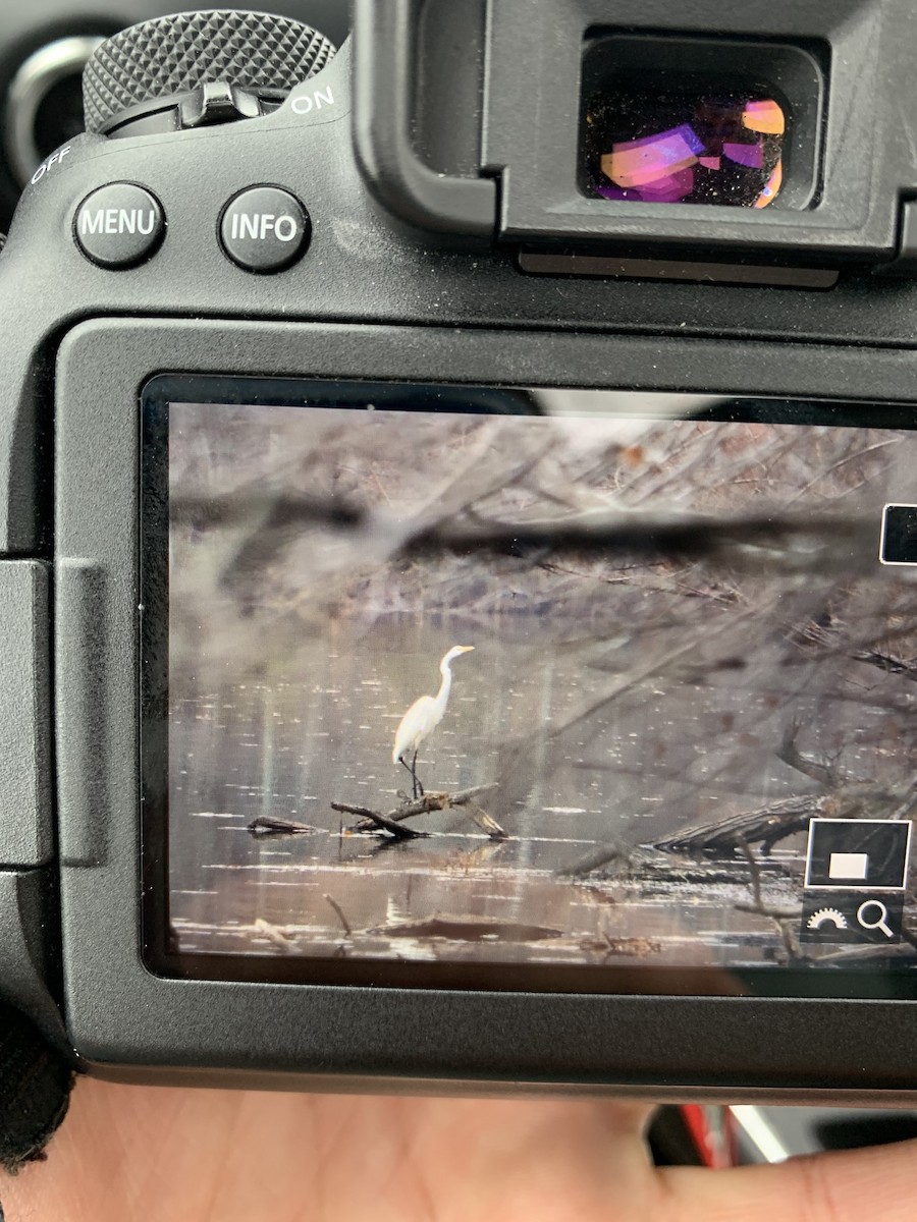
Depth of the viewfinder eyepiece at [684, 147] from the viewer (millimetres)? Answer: ~102mm
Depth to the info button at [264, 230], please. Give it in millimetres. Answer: ~106mm
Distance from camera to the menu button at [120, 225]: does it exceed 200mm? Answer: No
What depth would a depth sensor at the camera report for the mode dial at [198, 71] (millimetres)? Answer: ~113mm
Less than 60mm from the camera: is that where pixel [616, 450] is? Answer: No
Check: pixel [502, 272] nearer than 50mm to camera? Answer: No
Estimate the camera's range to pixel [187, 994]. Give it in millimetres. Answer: ~112mm
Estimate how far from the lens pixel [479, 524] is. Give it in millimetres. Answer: ~108mm
